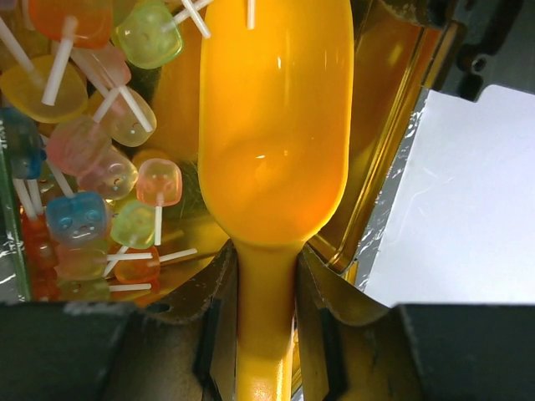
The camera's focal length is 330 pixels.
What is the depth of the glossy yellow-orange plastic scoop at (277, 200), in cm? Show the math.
Real size ~ 4.6 cm
Endpoints: (205, 199), (339, 201)
Size in the image = sqrt((339 - 205)**2 + (201 - 199)**2) = 134 px
Distance from the camera = focal length * real size / size in the image = 330 * 4.6 / 134 = 11.3 cm
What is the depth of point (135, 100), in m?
0.125
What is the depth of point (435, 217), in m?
0.529
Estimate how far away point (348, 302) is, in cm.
7.9
